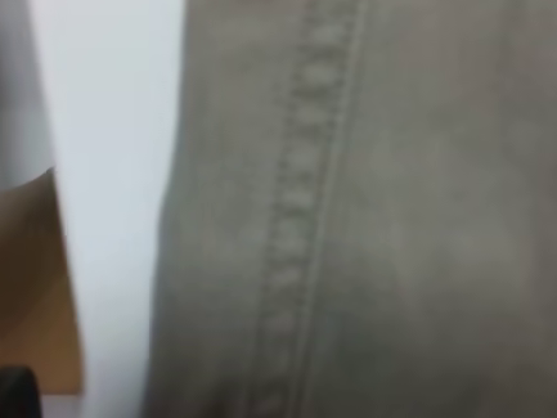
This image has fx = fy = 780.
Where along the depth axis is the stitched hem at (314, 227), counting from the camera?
11.8 centimeters
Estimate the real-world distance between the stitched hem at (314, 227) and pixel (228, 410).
3.4 centimeters
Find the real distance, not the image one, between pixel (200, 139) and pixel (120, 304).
3.1 centimeters
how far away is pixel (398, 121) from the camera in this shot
11.4 centimeters
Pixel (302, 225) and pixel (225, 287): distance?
1.5 centimeters
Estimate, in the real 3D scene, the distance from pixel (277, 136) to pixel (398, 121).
1.8 centimeters
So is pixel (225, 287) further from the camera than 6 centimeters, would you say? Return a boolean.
true
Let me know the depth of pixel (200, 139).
11.5 centimeters
